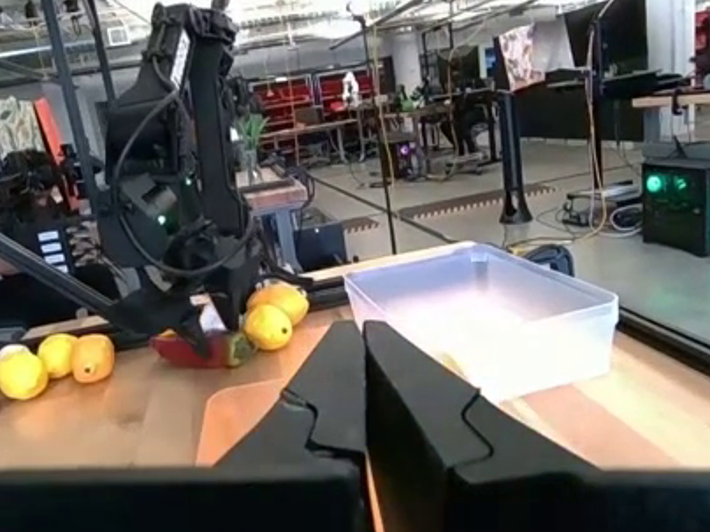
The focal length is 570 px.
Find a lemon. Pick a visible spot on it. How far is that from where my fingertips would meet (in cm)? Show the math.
Where the fingertips would meet: pixel (356, 352), depth ≈ 10.9 cm
Lemon: pixel (269, 329), depth ≈ 66.4 cm
Forward = object depth - fingertip depth = 66.4 - 10.9 = 55.5 cm
Right of the fingertips ≈ -4.8 cm
Down from the fingertips ≈ 6.7 cm
Straight-line distance = sqrt(forward^2 + right^2 + down^2) = sqrt(55.5^2 + (-4.8)^2 + 6.7^2) = 56.1 cm
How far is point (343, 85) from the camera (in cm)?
507.2
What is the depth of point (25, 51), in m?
4.505
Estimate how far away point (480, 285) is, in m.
0.720
